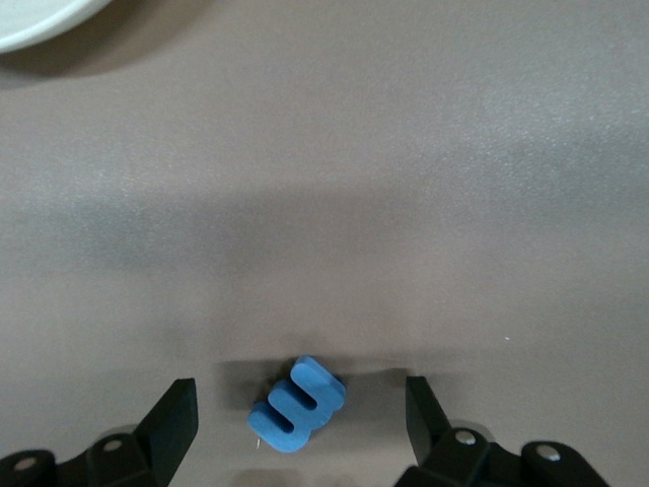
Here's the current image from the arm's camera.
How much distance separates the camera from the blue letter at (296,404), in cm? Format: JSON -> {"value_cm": 15.1}
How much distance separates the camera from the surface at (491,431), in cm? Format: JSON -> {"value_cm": 15.3}
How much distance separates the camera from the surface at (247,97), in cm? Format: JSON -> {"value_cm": 14.3}
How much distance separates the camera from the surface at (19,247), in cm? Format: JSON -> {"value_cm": 16.1}
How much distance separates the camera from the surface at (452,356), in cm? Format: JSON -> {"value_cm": 15.0}
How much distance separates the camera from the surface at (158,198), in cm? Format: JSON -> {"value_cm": 15.2}
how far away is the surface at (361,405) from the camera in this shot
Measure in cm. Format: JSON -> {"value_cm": 15.7}
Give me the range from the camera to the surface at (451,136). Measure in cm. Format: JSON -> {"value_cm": 13.9}
